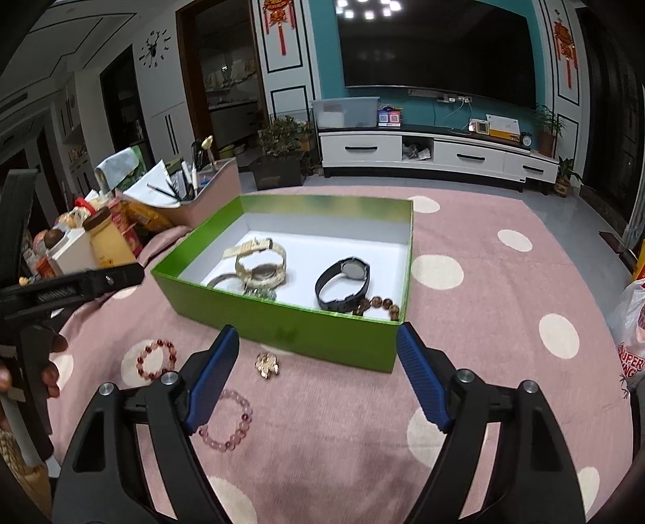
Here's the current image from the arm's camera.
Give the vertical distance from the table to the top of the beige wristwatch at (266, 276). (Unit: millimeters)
58
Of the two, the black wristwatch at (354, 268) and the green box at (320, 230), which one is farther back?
green box
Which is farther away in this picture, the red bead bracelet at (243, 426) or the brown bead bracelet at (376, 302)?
brown bead bracelet
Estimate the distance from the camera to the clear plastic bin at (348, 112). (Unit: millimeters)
1535
